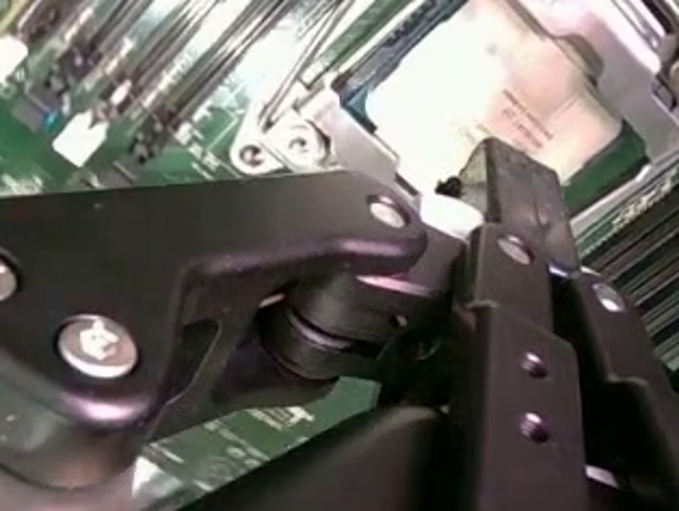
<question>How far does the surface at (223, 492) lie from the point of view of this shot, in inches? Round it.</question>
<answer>3 inches</answer>
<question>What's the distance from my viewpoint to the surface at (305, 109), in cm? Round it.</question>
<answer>18 centimetres</answer>
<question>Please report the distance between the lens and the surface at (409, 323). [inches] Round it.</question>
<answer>5 inches</answer>
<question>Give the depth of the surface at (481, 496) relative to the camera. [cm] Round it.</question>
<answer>7 centimetres</answer>
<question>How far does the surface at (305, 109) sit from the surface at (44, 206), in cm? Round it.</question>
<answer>10 centimetres</answer>
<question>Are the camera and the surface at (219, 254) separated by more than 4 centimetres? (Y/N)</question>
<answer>Y</answer>
